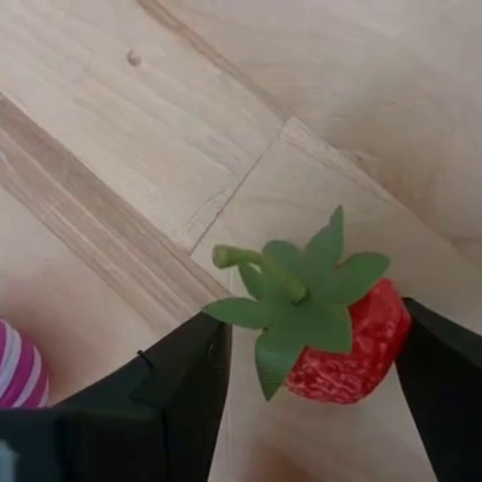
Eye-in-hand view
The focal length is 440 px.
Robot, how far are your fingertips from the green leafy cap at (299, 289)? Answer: Distance is 2.8 cm.
